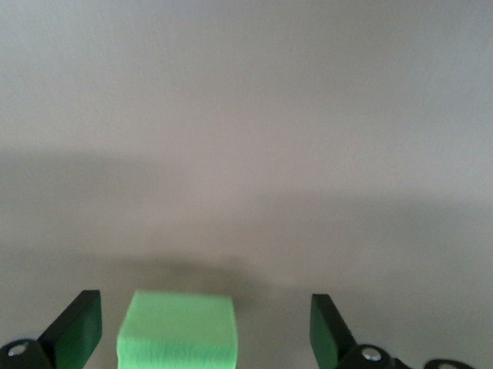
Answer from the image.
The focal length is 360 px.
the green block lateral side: Left.
